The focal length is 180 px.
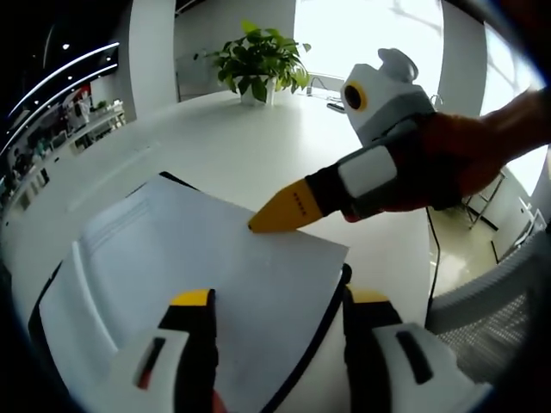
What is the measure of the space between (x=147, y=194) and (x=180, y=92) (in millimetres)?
3598

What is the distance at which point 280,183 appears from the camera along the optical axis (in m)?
0.251

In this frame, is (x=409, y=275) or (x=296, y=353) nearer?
(x=296, y=353)

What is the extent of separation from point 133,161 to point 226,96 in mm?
743

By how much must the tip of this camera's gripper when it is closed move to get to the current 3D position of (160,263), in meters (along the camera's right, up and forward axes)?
(-0.113, 0.005, 0.022)

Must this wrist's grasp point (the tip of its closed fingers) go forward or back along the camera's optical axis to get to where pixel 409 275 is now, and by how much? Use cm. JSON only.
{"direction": "forward", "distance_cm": 3.1}

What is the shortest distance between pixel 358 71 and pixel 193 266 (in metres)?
0.214

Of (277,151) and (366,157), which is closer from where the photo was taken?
(366,157)

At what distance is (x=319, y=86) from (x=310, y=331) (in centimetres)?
228.4

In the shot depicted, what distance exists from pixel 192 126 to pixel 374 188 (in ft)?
1.684

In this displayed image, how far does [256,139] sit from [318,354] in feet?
1.220

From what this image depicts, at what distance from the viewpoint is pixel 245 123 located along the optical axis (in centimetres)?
45.2

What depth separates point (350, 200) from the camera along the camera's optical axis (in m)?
0.100

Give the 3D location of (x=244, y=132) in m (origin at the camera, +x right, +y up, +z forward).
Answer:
(-0.081, 0.176, 0.399)

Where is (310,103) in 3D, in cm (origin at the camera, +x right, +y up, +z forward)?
(14.5, 46.5, 71.8)

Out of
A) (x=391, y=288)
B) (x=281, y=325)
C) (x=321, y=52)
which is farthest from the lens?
(x=321, y=52)

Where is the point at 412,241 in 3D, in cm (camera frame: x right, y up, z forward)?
(17.0, -4.4, 18.0)

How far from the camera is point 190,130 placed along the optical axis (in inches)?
16.74

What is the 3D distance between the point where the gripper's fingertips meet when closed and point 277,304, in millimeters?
14

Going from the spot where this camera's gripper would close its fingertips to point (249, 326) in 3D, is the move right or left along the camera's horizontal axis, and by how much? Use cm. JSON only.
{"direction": "left", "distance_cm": 2.4}

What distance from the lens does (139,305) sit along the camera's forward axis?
0.103m

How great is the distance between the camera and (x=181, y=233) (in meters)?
0.166

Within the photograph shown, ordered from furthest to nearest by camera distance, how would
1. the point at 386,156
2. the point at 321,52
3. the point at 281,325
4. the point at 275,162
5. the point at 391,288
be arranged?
1. the point at 321,52
2. the point at 275,162
3. the point at 391,288
4. the point at 281,325
5. the point at 386,156

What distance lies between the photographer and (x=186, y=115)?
0.561 meters

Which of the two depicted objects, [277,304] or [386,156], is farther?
[277,304]

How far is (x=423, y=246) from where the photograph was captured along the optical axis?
17.4 cm

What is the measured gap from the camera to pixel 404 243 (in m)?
0.179
